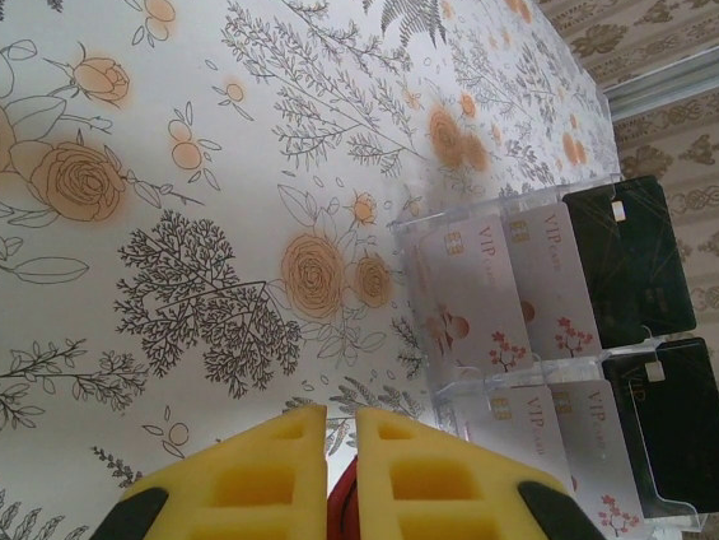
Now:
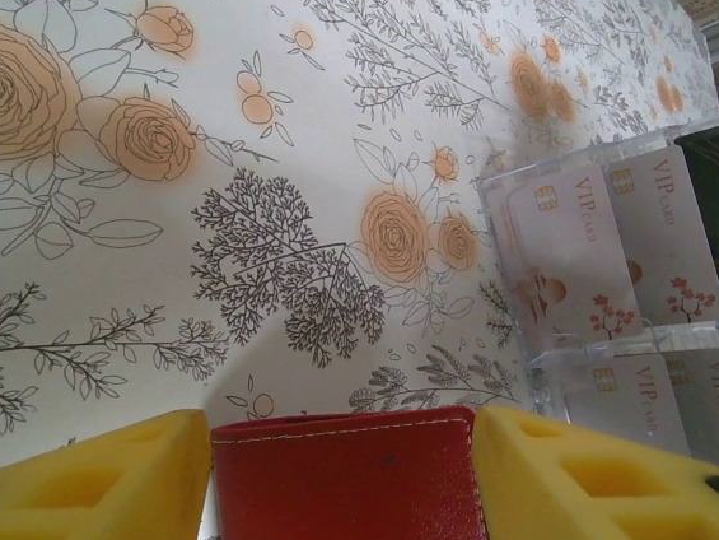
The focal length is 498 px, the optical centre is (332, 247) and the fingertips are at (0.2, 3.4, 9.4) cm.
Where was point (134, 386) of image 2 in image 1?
[51, 416]
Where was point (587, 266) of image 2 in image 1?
[487, 306]
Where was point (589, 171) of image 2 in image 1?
[491, 220]
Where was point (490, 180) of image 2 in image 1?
[405, 224]
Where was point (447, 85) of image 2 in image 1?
[369, 137]
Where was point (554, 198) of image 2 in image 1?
[460, 243]
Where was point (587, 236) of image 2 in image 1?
[487, 278]
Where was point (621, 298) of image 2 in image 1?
[515, 335]
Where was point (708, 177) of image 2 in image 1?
[589, 231]
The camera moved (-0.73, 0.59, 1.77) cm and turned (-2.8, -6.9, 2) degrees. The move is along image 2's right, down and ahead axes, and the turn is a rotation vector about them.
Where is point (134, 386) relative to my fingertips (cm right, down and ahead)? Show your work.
Match in image 1: (51, 416)
Lens distortion: small
Without the rotation = (51, 416) rotated by (2.8, 6.9, -2) degrees = (134, 389)
Shift in y = 389 - 386 = 3 px, too small to triangulate
Estimated depth ≈ 13.5 cm
Right of the camera = (x - centre x) × depth / focal length = (134 - 332) × 13.5 / 498 = -5.4 cm
Down from the camera = (y - centre y) × depth / focal length = (386 - 247) × 13.5 / 498 = 3.8 cm
Offset = (right, down, depth) - fingertips = (-5.4, 3.8, 13.5) - (0.2, 3.4, 9.4) = (-5.6, 0.4, 4.1) cm
Is that point where the fingertips would close? no
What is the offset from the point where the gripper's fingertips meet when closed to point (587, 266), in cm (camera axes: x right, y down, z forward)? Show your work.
Match in image 1: (487, 306)
Lens distortion: small
Without the rotation = (487, 306) rotated by (2.8, 6.9, -2) degrees = (556, 277)
Shift in x = 556 - 587 = -31 px
Pixels from centre = 556 - 332 = 224 px
Depth = (focal length × move right - pixels from centre × move ahead) / shift = (498 × (-0.73) - 224 × 1.77) / (-31) = (-363.54 - 396.48) / (-31) = -760.02 / (-31) = 24.5 cm
Right of the camera ≈ 12.7 cm
Down from the camera ≈ 0.9 cm
Offset = (right, down, depth) - fingertips = (12.7, 0.9, 24.5) - (0.2, 3.4, 9.4) = (12.5, -2.5, 15.1) cm
Is that point where the fingertips would close? no
